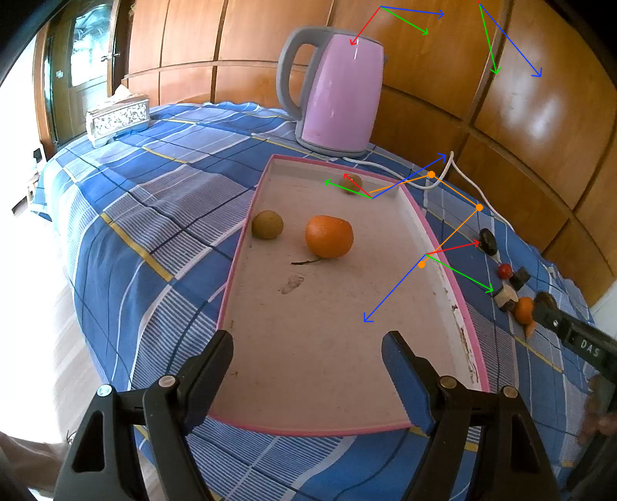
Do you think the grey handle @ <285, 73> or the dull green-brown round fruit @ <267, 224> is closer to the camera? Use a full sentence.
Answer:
Of the grey handle @ <285, 73> and the dull green-brown round fruit @ <267, 224>, the lower depth value goes to the dull green-brown round fruit.
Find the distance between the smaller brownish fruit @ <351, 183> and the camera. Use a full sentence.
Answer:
The smaller brownish fruit @ <351, 183> lies at roughly 11.6 in from the camera.
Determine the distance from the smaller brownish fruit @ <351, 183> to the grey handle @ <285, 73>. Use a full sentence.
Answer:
The grey handle @ <285, 73> lies at a distance from the smaller brownish fruit @ <351, 183> of about 9.1 in.
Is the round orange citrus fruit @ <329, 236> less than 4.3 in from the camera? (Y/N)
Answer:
N
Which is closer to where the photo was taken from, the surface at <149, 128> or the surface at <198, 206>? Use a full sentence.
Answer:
Out of the surface at <149, 128> and the surface at <198, 206>, closest to the camera is the surface at <198, 206>.
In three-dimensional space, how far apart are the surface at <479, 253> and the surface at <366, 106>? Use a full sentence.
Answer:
In the real scene, the surface at <479, 253> and the surface at <366, 106> are separated by 12.4 in, point to point.
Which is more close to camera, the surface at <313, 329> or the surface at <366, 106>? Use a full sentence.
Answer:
In the depth comparison of the surface at <313, 329> and the surface at <366, 106>, the closer one is the surface at <313, 329>.
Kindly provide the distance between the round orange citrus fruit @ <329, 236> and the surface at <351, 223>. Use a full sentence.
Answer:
The round orange citrus fruit @ <329, 236> and the surface at <351, 223> sit about 3.1 in from each other.
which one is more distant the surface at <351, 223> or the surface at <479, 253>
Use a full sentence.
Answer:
Of the surface at <351, 223> and the surface at <479, 253>, the one with the larger depth is the surface at <479, 253>.
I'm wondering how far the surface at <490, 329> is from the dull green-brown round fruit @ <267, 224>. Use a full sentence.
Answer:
Measured in 3D, the distance from the dull green-brown round fruit @ <267, 224> to the surface at <490, 329> is 10.6 in.
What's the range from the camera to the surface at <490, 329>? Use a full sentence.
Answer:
Relative to the camera, the surface at <490, 329> sits at a depth of 8.1 in.
